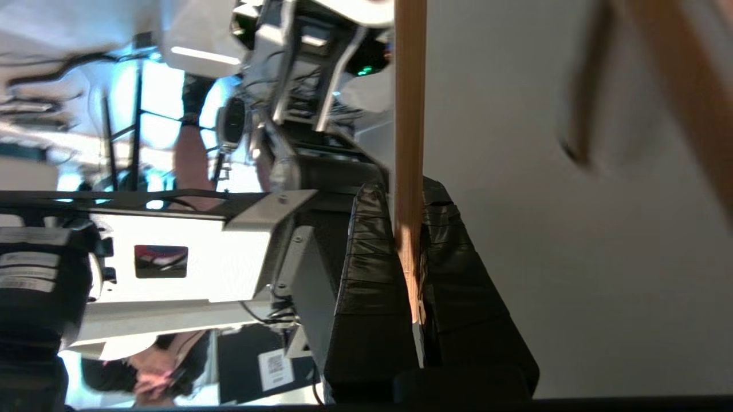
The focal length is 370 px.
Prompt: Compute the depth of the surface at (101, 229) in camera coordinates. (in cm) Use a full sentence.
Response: The z-distance from the camera to the surface at (101, 229) is 36.0 centimeters.

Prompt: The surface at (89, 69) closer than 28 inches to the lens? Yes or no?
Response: no

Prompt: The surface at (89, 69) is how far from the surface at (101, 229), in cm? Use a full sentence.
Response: In the real scene, the surface at (101, 229) and the surface at (89, 69) are separated by 140.3 centimeters, point to point.

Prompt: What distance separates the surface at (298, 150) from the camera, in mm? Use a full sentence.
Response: From the viewpoint of this photo, the surface at (298, 150) is 596 millimeters away.

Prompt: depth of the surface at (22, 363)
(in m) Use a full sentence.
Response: Measured from the camera, the surface at (22, 363) is 0.290 meters away.

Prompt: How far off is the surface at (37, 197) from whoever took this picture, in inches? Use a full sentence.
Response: Seen from the camera, the surface at (37, 197) lies at a depth of 13.0 inches.

